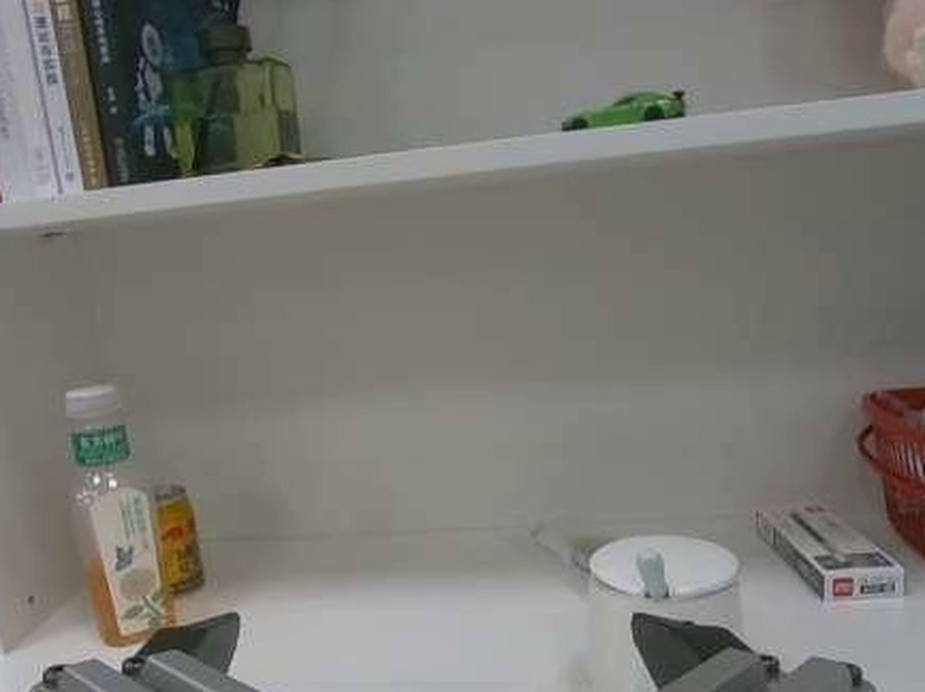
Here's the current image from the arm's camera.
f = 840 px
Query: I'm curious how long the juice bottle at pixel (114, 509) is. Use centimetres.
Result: approx. 20.3 centimetres
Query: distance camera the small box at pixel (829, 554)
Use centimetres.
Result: approx. 64.2 centimetres
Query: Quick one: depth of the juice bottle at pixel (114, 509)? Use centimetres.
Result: approx. 64.0 centimetres
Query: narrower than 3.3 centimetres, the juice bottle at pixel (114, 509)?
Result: nope
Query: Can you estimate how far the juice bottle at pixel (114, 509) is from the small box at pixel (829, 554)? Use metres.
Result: approx. 0.549 metres
